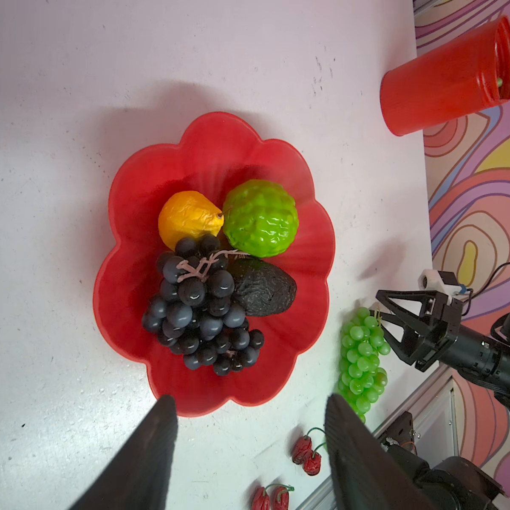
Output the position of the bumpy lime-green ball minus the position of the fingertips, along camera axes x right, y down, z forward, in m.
[0.011, -0.071, 0.165]
